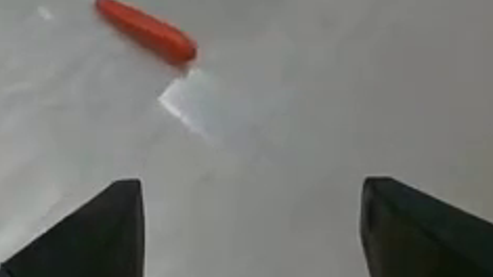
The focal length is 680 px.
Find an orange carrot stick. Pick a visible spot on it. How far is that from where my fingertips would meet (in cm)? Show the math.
Where the fingertips would meet: pixel (249, 215), depth: about 11.0 cm
Orange carrot stick: pixel (135, 24), depth: about 32.9 cm
Ahead = object depth - fingertip depth = 32.9 - 11.0 = 21.9 cm
Right of the fingertips: about -3.5 cm
Down from the fingertips: about -5.4 cm
Total distance = sqrt(ahead^2 + right^2 + down^2) = sqrt(21.9^2 + (-3.5)^2 + (-5.4)^2) = 22.8 cm
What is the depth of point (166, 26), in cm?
33.0
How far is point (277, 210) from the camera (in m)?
0.308
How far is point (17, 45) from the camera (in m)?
0.317
